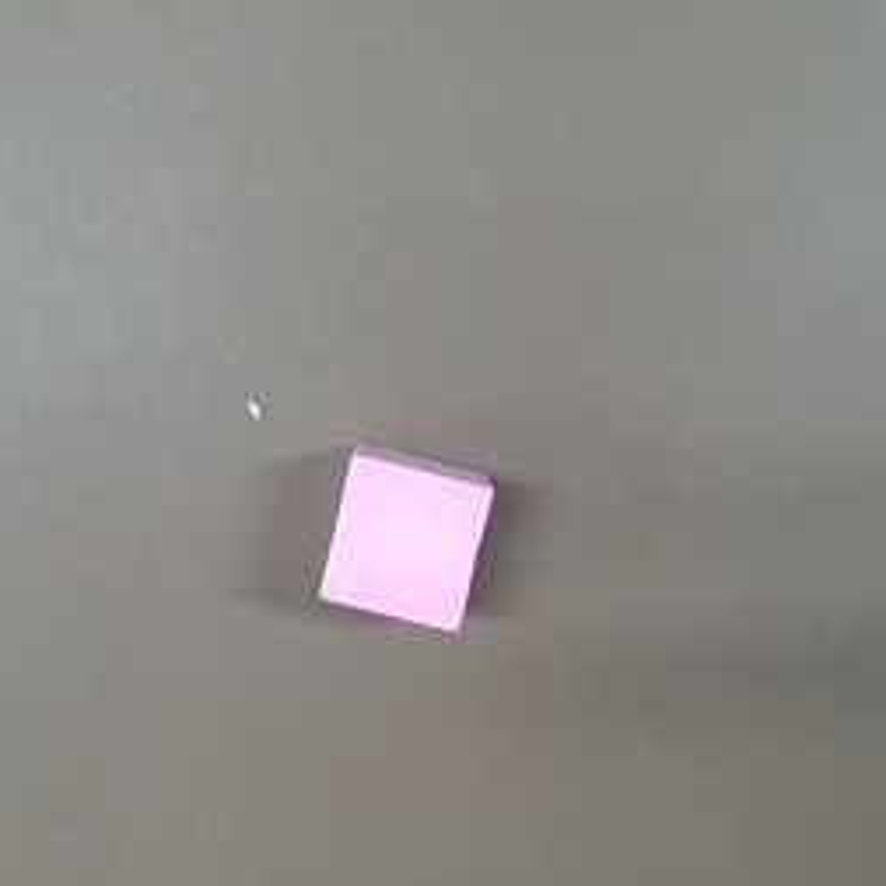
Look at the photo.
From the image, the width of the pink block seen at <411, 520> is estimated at 5.8 cm.
